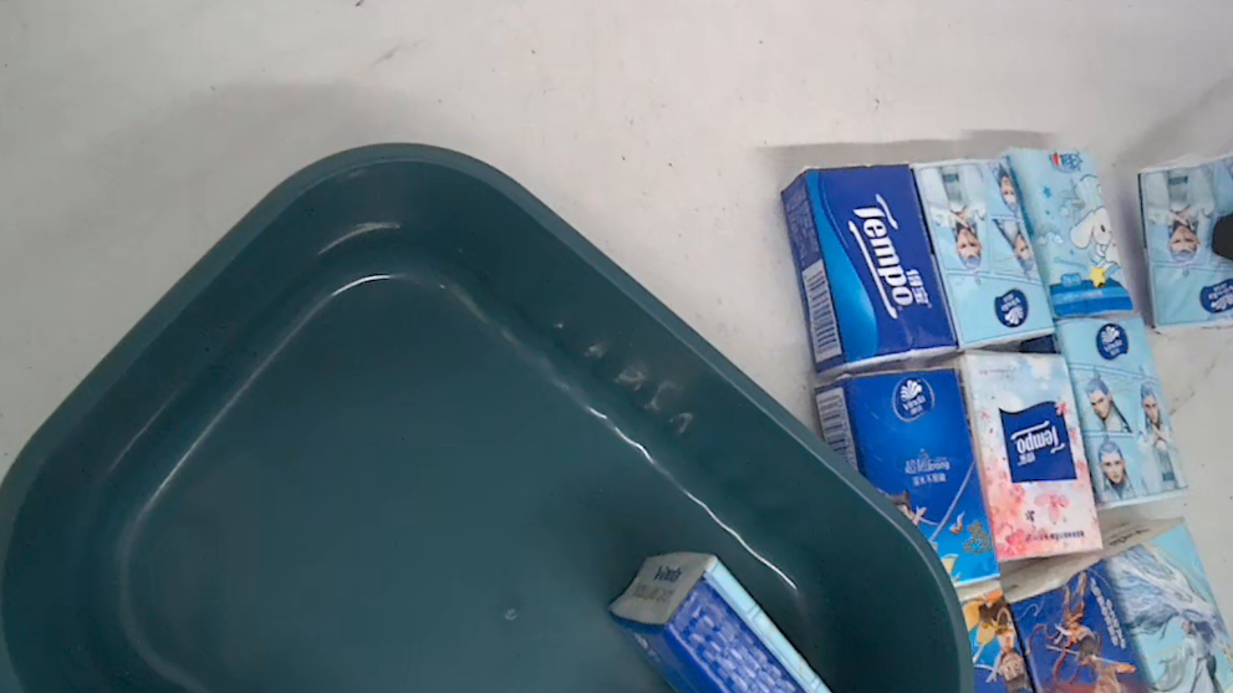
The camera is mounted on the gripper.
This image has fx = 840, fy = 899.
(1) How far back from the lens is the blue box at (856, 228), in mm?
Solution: About 321 millimetres.
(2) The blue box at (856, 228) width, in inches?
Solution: About 2.1 inches.
